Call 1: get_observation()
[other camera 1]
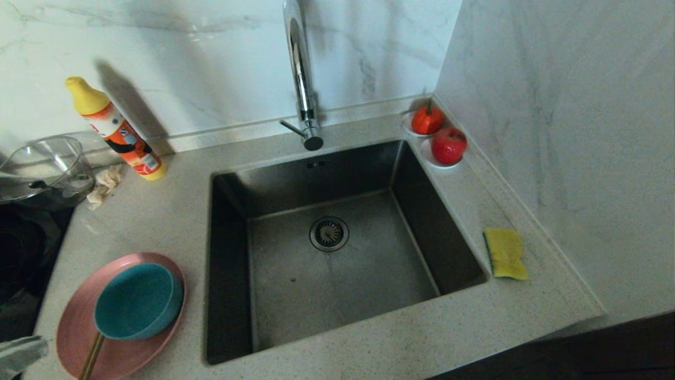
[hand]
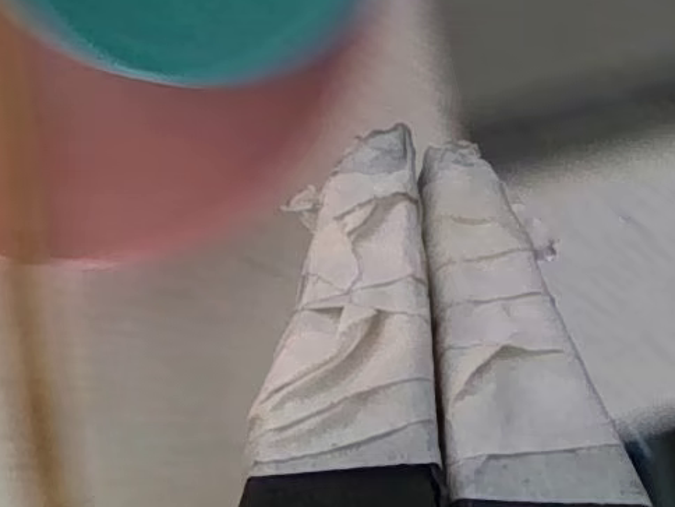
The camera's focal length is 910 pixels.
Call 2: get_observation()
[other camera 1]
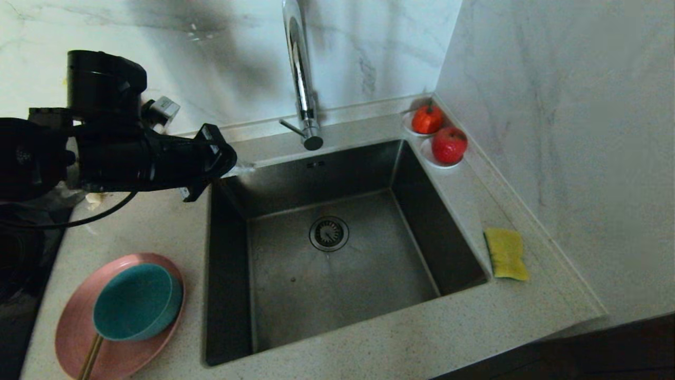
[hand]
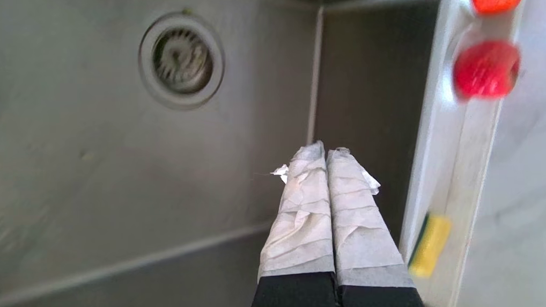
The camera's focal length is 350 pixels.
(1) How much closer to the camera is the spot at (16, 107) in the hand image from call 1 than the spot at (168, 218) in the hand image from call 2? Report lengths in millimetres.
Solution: 200 mm
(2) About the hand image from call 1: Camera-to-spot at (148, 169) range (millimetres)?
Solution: Around 315 mm
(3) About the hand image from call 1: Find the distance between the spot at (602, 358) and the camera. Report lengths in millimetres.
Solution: Around 343 mm
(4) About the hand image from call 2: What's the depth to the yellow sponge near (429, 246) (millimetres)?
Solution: Around 530 mm
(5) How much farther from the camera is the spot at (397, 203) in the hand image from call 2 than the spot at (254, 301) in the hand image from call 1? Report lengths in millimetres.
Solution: 197 mm
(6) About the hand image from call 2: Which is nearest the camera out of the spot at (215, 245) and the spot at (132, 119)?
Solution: The spot at (132, 119)
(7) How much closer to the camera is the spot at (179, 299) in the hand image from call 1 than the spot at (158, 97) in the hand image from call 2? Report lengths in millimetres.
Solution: 138 mm
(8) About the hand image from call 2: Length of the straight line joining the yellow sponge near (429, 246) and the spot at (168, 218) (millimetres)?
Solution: Around 402 mm
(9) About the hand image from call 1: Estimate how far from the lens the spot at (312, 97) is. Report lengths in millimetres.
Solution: Around 320 mm
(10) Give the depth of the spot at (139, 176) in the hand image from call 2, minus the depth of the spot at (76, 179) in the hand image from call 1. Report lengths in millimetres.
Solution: 155 mm
